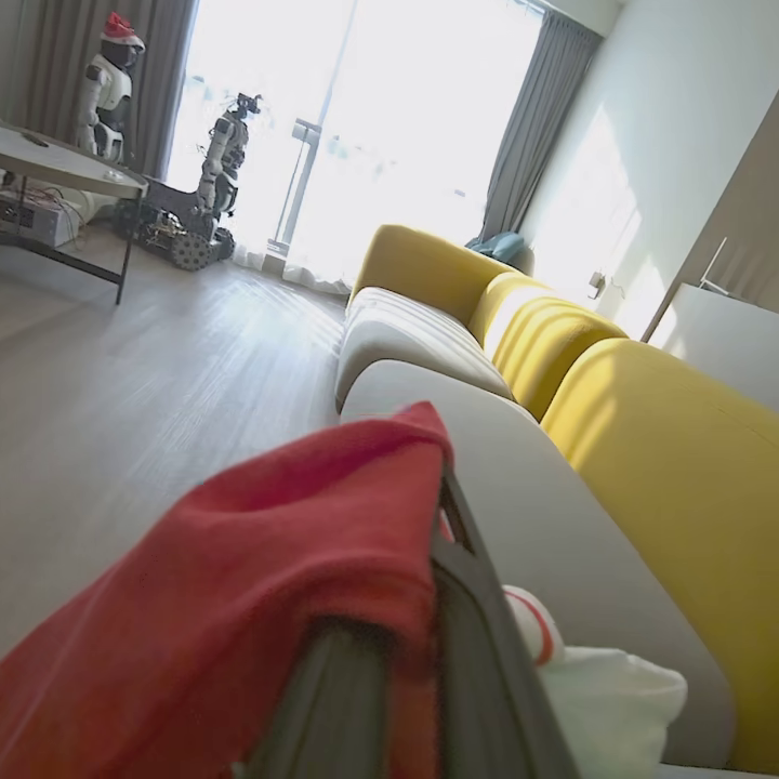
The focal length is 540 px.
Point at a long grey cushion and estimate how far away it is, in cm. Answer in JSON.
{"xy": [563, 553], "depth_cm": 88.9}
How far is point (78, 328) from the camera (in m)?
1.868
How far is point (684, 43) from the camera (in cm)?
247.8
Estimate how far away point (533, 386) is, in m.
1.821
